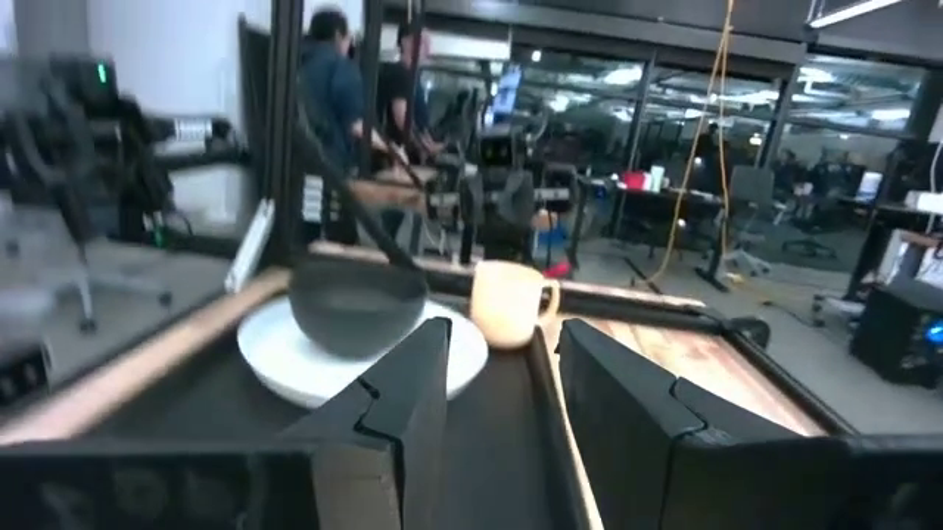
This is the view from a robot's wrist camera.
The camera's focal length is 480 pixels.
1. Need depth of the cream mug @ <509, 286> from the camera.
Depth: 57.4 cm.
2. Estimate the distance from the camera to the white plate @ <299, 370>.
The white plate @ <299, 370> sits about 46.7 cm away.
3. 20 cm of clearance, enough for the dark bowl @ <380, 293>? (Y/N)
Y
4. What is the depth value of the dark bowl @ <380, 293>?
Estimated at 57.0 cm.
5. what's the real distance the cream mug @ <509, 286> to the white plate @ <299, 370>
~25.1 cm
